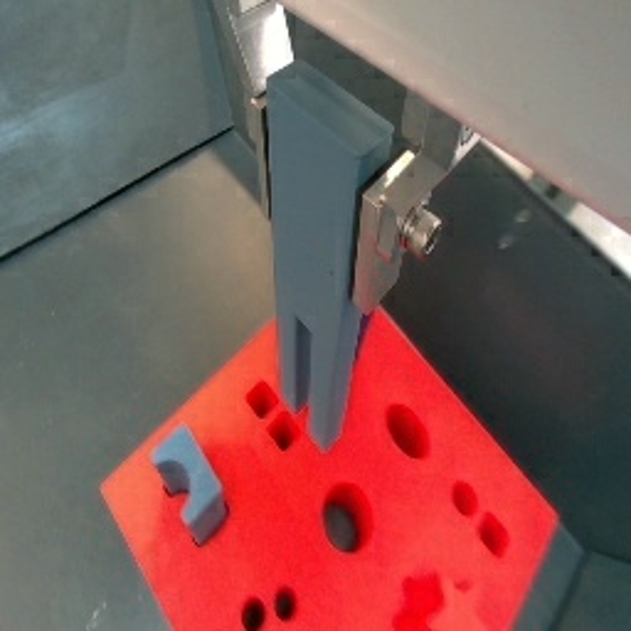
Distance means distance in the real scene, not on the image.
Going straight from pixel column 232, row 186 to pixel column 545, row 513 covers 38 centimeters.
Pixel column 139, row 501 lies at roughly 25 centimeters from the camera.
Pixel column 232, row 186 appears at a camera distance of 44 centimeters.
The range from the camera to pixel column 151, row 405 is 33 centimeters.
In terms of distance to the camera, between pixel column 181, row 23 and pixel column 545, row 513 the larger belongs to pixel column 181, row 23.
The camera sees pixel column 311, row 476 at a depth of 27 centimeters.
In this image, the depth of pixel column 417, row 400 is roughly 30 centimeters.
